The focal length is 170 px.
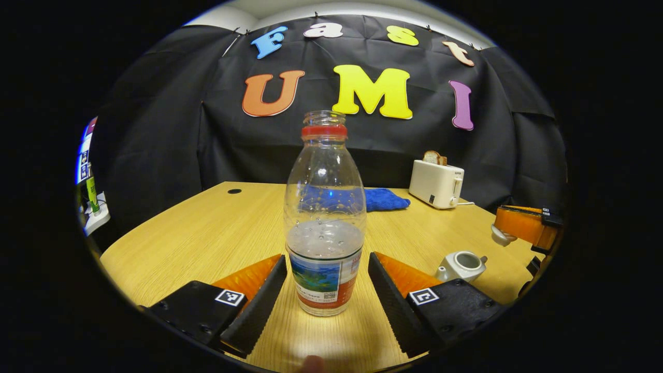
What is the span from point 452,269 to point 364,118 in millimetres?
597

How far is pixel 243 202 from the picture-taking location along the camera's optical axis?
0.440m

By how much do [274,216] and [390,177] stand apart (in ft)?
1.609

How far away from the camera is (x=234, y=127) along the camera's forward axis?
0.577 meters

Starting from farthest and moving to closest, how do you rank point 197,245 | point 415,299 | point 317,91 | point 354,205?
1. point 317,91
2. point 197,245
3. point 354,205
4. point 415,299

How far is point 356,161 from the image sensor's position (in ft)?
2.013

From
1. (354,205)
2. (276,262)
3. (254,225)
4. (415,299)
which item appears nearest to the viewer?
(415,299)

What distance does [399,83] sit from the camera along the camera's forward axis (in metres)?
0.513

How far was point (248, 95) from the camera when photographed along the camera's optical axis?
54.0 centimetres

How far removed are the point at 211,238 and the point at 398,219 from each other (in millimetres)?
423

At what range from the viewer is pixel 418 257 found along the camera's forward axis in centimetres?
23.1

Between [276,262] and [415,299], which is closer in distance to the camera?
[415,299]

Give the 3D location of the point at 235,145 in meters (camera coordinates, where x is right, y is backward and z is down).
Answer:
(-0.403, -0.598, -0.214)

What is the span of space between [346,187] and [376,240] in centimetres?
23.5

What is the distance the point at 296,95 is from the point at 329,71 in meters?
0.177

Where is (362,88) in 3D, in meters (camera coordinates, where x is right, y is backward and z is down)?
(0.127, -0.522, -0.450)

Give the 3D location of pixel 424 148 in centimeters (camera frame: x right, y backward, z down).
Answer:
(40.5, -60.6, -20.3)

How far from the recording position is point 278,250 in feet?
0.819

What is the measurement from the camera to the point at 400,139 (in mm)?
590

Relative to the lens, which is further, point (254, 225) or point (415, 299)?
point (254, 225)

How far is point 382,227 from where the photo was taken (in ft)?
1.129

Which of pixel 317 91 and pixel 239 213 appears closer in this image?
pixel 239 213

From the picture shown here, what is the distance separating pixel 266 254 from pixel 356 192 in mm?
215
